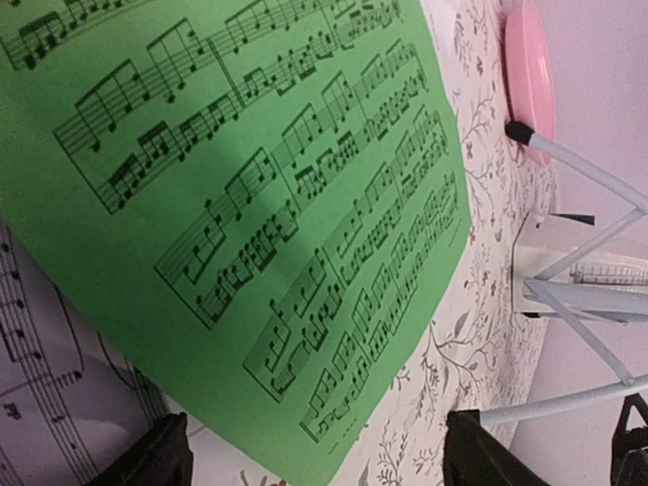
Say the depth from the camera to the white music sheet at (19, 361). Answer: I'd say 64 mm.
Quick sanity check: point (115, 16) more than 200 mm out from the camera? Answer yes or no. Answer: no
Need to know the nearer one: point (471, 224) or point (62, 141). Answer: Point (62, 141) is in front.
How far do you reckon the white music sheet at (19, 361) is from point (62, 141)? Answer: About 51 mm, straight-line.
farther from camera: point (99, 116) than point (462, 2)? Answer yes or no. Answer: no
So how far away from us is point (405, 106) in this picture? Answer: Maybe 175 mm.
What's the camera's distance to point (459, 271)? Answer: That's 254 mm.
